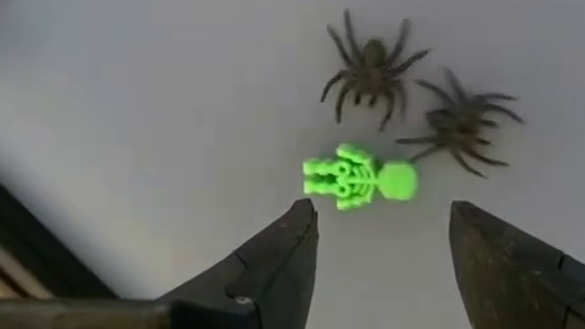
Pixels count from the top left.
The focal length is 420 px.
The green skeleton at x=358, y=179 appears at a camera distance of 128 mm.
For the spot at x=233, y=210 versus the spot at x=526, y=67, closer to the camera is the spot at x=526, y=67.
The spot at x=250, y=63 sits 136 mm from the camera.
